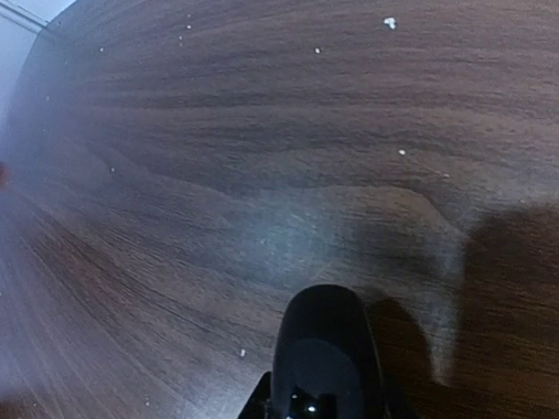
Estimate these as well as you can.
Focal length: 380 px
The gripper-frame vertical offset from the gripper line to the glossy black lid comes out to 0.024 meters up.
